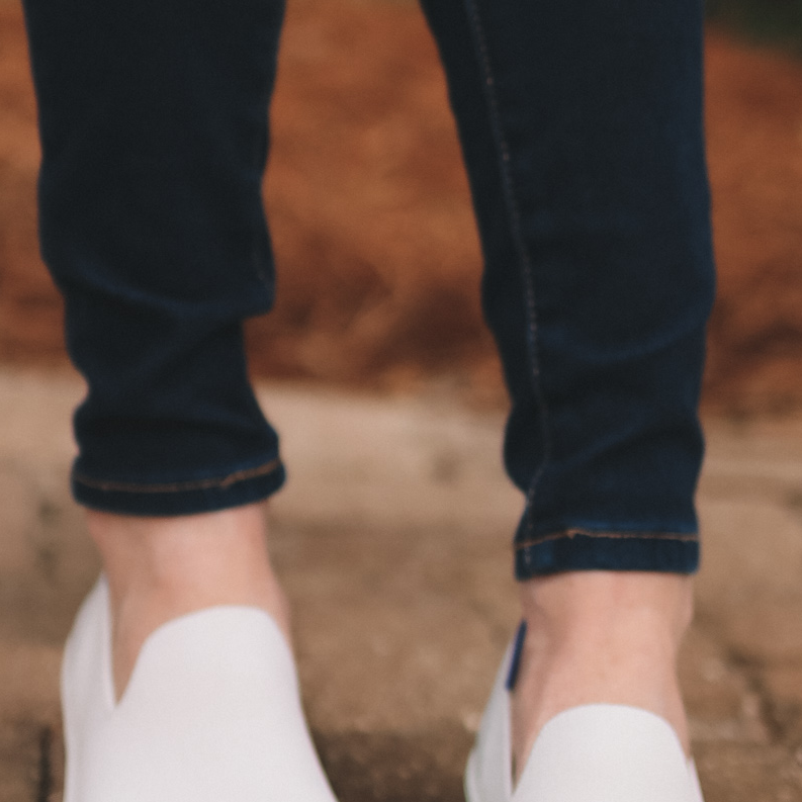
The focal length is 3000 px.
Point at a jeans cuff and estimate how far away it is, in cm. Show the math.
Position in the image: (177, 492)
Edges: (73, 497), (283, 486)
Apparent size = √((283 − 73)² + (497 − 486)²) = 210 px
Real size ≈ 7.6 cm
Depth = focal length × real size ÷ apparent size = 3000 × 7.6 ÷ 210 = 108.6 cm
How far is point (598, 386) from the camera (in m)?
1.040
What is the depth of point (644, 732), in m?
1.036
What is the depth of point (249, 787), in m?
1.027
